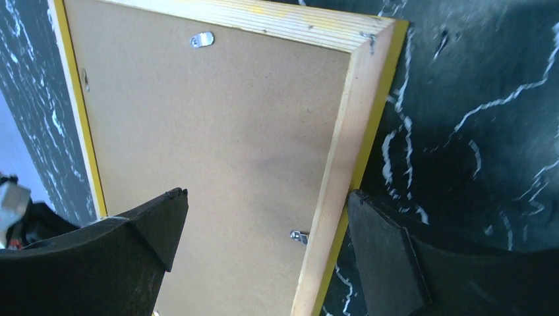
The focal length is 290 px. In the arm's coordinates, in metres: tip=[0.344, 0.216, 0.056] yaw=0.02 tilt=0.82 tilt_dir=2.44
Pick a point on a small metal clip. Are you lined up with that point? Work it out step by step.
Small metal clip: at (202, 39)
Spot straight below the gripper: (302, 173)
Error right in the picture ≈ -0.079 m
Error up in the picture ≈ 0.077 m
Picture right, in the arm's axes = (cos(yaw), sin(yaw)) = (cos(0.02), sin(0.02)) = (1.000, 0.020)
Picture up, in the arm's axes = (-sin(yaw), cos(yaw)) = (-0.020, 1.000)
Move = error right * picture right + error up * picture up = -0.079 * (1.000, 0.020) + 0.077 * (-0.020, 1.000) = (-0.081, 0.075) m
Goal = tip + move = (0.344, 0.216) + (-0.081, 0.075) = (0.263, 0.291) m
Distance to move = sqrt((-0.081)^2 + 0.075^2) = 0.110 m
Lined up (within 0.02 m)? 0.110 >= 0.02, so no
